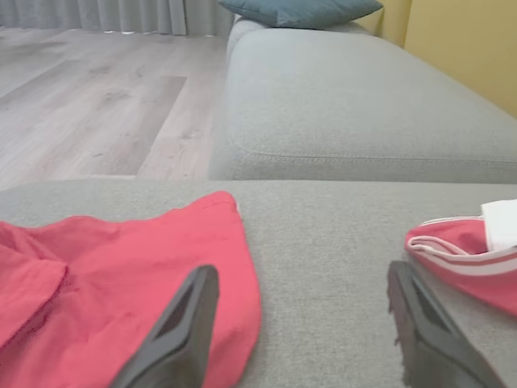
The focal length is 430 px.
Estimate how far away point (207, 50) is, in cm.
289.5
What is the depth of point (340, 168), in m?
0.610
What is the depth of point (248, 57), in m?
1.070
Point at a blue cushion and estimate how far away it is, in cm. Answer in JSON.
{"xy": [300, 1], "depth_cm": 155.1}
